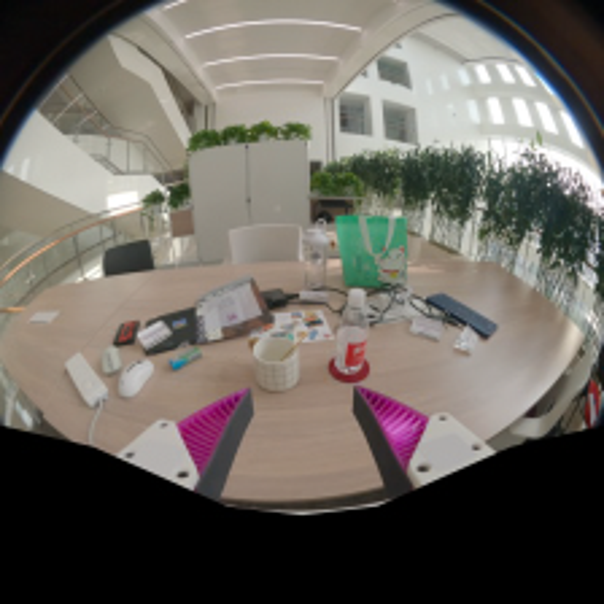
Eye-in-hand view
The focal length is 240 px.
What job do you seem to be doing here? I seem to be getting ready to handle or tidy items on a cluttered table, though the exact task isn't clear.
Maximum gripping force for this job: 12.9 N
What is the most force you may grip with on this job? I may grip with at most 12.9 N.
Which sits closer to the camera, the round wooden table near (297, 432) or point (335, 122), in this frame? round wooden table near (297, 432)
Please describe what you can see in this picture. A wooden table in a bright indoor space with plants holds a bottle on a red coaster, a pale cup, a green bag, a white mouse and other small items, with my open pink-lined gripper in front.
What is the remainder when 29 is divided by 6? The remainder is 5.
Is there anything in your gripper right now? No, my gripper is open and isn't holding anything.
